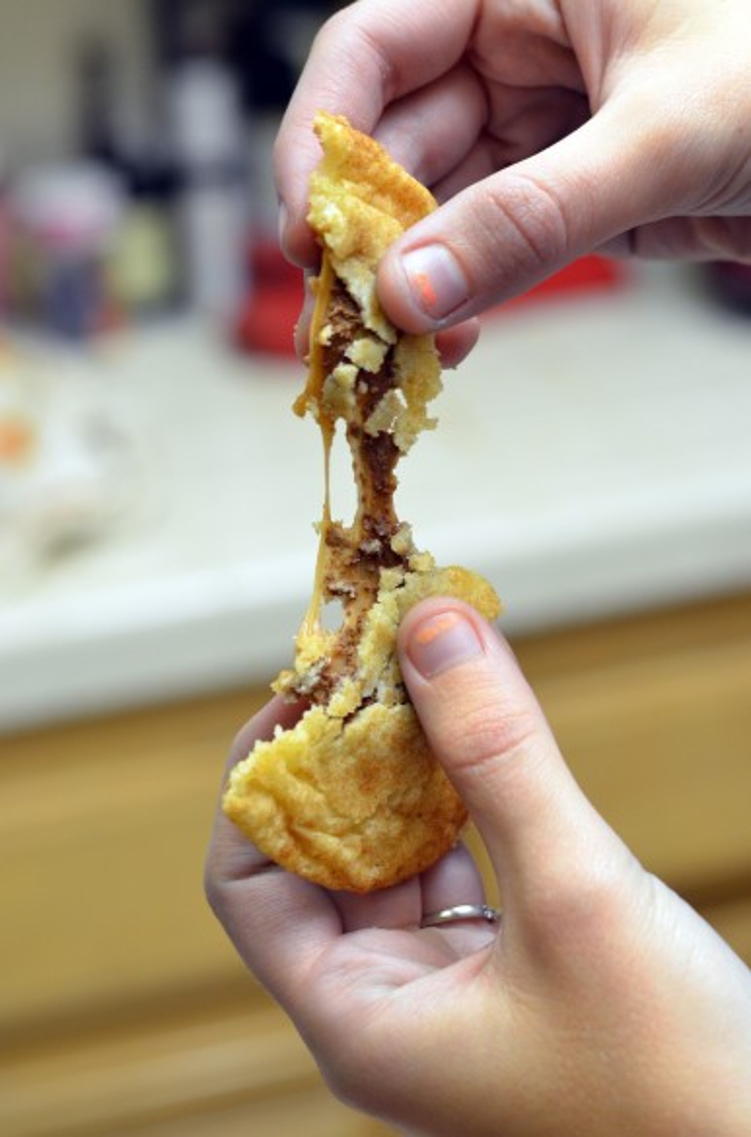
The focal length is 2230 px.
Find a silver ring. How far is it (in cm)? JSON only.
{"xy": [460, 916], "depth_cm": 46.7}
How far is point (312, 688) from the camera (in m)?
0.436
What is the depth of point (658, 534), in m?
0.661
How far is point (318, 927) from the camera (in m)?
0.451
